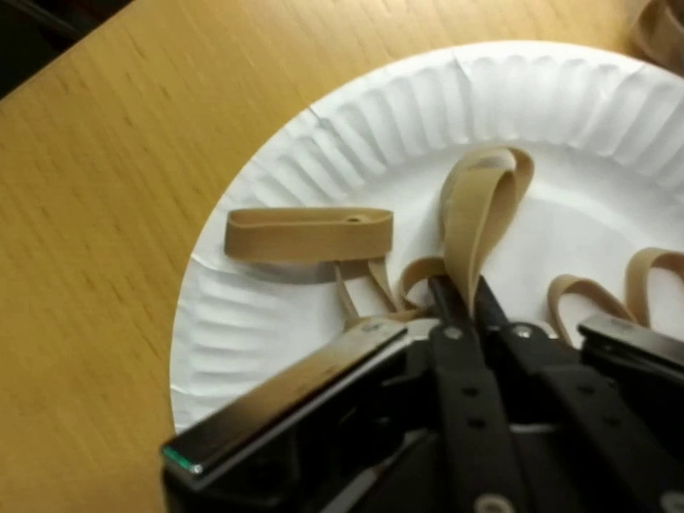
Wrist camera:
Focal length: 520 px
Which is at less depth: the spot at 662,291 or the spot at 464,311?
The spot at 464,311

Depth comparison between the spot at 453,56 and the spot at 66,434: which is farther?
The spot at 66,434

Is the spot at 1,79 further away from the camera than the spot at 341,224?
Yes

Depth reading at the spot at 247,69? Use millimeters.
187 millimeters

